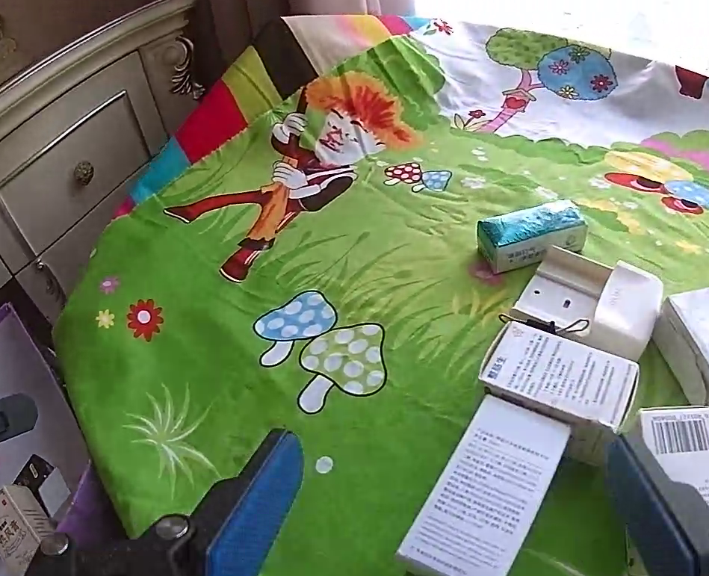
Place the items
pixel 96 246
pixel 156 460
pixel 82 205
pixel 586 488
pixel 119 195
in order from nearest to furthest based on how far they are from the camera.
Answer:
pixel 586 488 < pixel 156 460 < pixel 96 246 < pixel 82 205 < pixel 119 195

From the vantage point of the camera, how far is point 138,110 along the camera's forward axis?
0.532m

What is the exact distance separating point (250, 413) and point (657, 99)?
1.677ft

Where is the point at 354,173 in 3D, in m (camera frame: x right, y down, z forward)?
(-0.002, -0.106, 0.423)

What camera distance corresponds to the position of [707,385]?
17.4cm

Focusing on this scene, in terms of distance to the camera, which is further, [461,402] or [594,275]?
[594,275]

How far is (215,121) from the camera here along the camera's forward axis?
1.328 ft

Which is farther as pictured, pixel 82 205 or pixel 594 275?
pixel 82 205

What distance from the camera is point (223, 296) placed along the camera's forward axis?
0.326m

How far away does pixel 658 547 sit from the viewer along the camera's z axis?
0.062 meters

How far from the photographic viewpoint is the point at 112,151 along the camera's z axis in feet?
1.702

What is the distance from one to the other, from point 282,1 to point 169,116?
0.711ft

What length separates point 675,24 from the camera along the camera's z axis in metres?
0.383

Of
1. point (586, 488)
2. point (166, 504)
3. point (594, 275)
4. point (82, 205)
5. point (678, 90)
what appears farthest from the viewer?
point (82, 205)

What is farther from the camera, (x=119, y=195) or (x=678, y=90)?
(x=119, y=195)

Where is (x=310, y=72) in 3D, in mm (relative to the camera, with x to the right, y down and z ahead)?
(-53, -218, 432)

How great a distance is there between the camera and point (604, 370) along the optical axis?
7.11 inches

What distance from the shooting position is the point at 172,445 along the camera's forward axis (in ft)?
0.802

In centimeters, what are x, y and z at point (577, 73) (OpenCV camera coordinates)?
(25.6, -26.6, 46.5)

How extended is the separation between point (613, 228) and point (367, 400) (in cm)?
22.4

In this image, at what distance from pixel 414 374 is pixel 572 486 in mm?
105

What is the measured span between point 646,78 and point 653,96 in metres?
0.026

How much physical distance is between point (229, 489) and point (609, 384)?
0.533 ft
